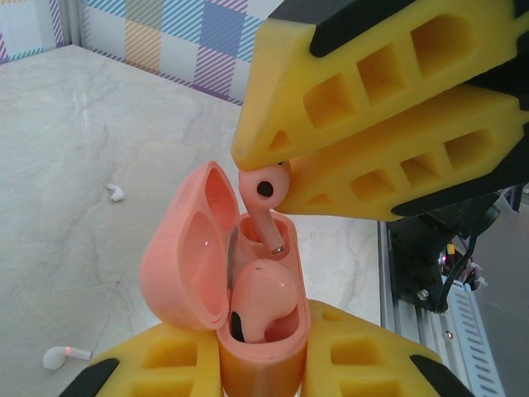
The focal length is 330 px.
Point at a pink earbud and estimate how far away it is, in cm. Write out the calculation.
Location: (265, 295)
Opposite edges: (249, 342), (276, 261)
Apparent size = sqrt((276 - 249)^2 + (342 - 261)^2) = 85 px
True size: about 1.7 cm
Depth = focal length * true size / apparent size = 330 * 1.7 / 85 = 6.6 cm
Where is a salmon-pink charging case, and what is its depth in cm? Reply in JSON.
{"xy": [184, 265], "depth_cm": 6.3}
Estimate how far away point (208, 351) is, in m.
0.063
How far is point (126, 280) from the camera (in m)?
0.326
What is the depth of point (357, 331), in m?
0.068
